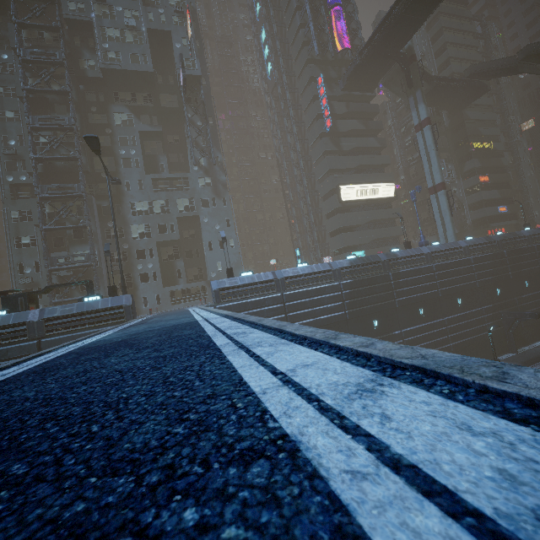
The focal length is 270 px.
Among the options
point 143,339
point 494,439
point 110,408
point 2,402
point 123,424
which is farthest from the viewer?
point 143,339

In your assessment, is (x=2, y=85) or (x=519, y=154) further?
(x=519, y=154)

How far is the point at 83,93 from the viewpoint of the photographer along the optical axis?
34.2 m

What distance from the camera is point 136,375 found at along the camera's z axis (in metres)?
2.54

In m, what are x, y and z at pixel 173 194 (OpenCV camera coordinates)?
(-12.91, -10.09, 36.09)

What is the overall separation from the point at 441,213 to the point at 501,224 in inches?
859

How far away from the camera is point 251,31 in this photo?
7131cm

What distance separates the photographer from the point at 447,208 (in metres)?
35.3

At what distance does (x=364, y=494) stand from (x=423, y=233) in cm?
6149

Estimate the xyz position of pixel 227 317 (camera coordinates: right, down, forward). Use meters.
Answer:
(-1.16, 1.30, 7.38)

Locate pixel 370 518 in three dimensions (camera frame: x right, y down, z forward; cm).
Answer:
(24, 60, 65)

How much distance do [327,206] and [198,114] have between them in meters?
23.2

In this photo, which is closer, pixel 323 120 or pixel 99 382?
pixel 99 382

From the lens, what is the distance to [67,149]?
30734 millimetres

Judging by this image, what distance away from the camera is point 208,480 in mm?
888

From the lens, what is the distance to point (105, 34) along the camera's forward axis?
33062mm

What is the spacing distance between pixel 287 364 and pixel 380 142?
51.3 meters

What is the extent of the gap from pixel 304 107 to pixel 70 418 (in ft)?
171

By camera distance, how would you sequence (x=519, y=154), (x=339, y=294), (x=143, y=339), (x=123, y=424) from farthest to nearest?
(x=519, y=154) > (x=339, y=294) > (x=143, y=339) > (x=123, y=424)

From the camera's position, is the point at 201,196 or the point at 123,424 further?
the point at 201,196

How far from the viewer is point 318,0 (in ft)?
145

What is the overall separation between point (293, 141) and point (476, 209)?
3589cm

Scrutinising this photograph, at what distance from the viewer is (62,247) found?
3284cm
